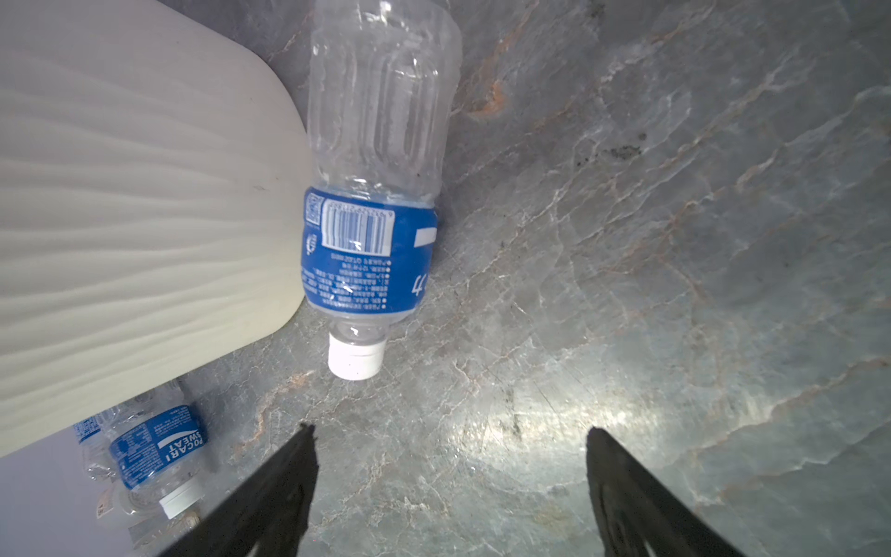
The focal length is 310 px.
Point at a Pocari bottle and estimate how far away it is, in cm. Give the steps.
Location: (376, 193)
Endpoints: (312, 186), (439, 192)
Apparent span = √((439 − 312)² + (192 − 186)²) = 127 px
True span ≈ 5.6 cm
Depth = focal length × true span / apparent span = 310 × 5.6 / 127 = 13.7 cm
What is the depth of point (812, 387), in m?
0.119
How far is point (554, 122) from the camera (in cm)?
14.4
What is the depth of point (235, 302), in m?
0.178
